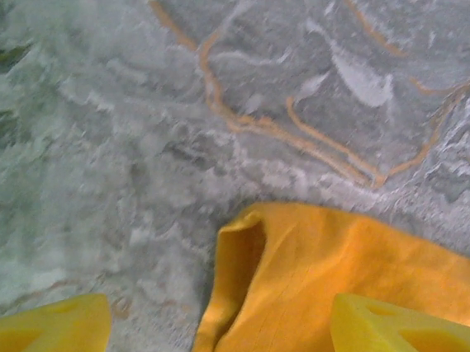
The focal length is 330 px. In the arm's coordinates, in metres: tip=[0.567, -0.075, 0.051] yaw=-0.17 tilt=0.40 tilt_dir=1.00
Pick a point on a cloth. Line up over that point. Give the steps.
Cloth: pixel (287, 255)
Going straight down, the gripper lands at: (208, 279)
Offset right in the image: about 0.027 m
Offset up in the image: about 0.011 m
Image right, in the arm's axes = (cos(yaw), sin(yaw)) = (cos(-0.17), sin(-0.17)) = (0.986, -0.169)
Image up, in the arm's axes = (-sin(yaw), cos(yaw)) = (0.169, 0.986)
Move = offset right * image right + offset up * image up = 0.027 * (0.986, -0.169) + 0.011 * (0.169, 0.986) = (0.028, 0.006) m
Target = tip + move = (0.567, -0.075) + (0.028, 0.006) = (0.595, -0.069) m
Distance to move = sqrt(0.028^2 + 0.006^2) = 0.029 m
Lined up to begin with (within 0.02 m)? 0.029 >= 0.02, so no
